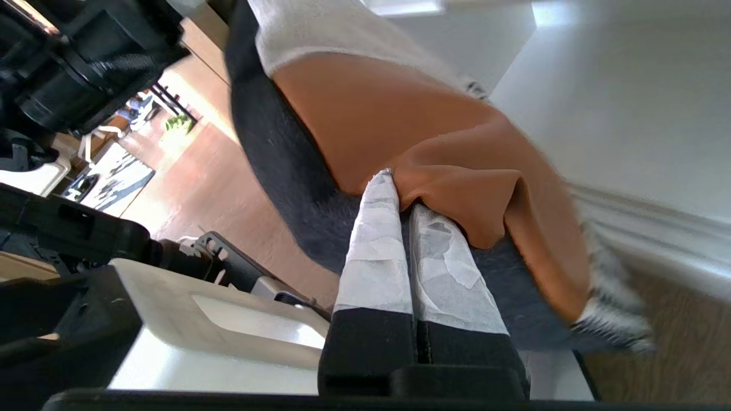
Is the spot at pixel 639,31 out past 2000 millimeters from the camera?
No
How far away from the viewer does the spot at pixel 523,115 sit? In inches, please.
36.0 inches
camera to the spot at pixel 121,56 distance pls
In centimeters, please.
31.8 centimeters
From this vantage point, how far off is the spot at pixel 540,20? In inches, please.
39.8 inches
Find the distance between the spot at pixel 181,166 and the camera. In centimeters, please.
206.4 centimeters
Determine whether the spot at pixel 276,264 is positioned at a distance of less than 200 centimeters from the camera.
Yes
